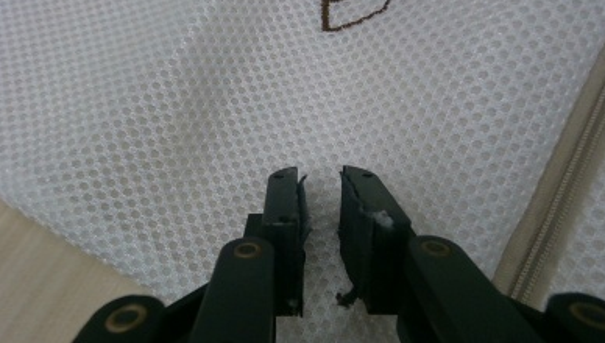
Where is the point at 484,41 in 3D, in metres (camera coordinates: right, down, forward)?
(0.072, -0.052, 0.135)

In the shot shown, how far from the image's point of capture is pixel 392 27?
0.142m

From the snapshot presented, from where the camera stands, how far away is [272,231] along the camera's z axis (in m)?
0.074

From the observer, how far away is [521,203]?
0.394 feet

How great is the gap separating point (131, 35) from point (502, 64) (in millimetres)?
153

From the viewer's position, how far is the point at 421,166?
12.7 cm

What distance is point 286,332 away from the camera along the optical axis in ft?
0.319

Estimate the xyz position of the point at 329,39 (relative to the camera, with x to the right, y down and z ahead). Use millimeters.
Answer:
(11, -56, 143)

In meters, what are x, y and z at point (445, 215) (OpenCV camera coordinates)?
(0.050, 0.016, 0.120)

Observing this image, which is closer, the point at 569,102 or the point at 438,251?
the point at 438,251

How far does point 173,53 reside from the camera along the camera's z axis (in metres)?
0.138

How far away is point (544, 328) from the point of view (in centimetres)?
5.9

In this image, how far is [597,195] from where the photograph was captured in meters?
0.116

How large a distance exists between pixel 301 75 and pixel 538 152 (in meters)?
0.093

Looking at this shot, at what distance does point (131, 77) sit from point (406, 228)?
12.5cm

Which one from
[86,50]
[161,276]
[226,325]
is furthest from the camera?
[86,50]

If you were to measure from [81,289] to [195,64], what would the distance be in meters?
0.096

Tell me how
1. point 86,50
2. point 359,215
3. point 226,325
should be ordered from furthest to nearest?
point 86,50 > point 359,215 > point 226,325

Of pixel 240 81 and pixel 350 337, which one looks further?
pixel 240 81

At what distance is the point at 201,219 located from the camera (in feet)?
0.418

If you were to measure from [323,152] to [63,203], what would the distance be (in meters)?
0.102

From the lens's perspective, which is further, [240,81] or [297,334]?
[240,81]

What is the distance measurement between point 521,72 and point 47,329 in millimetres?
197
